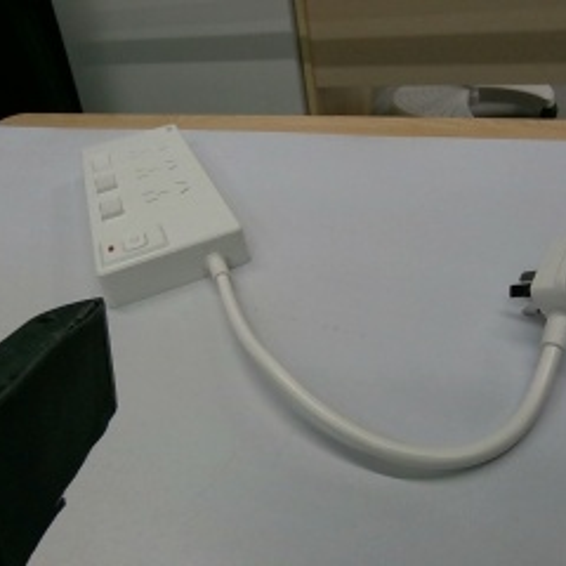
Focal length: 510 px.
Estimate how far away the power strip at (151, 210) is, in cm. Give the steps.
True size ≈ 8.2 cm
Opposite edges: (93, 230), (216, 189)
Size in the image = √((216 - 93)² + (230 - 189)²) = 130 px
Distance = focal length · true size / size in the image = 510 · 8.2 / 130 = 32.2 cm
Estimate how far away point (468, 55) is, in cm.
133.8
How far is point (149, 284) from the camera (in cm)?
29.3
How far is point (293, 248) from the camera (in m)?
0.317
